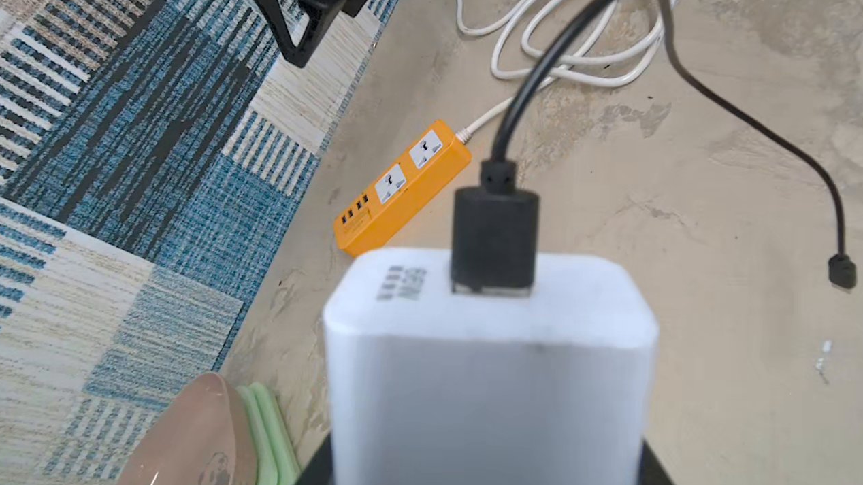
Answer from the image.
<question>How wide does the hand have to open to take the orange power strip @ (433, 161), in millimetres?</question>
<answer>That'd be about 52 mm.</answer>
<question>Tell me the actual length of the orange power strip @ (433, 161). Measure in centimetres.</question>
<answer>Looks like 15.6 cm.</answer>
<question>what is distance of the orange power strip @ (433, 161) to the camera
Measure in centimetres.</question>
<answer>45.1 cm from the camera.</answer>
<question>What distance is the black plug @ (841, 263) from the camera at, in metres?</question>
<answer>0.252 m from the camera.</answer>
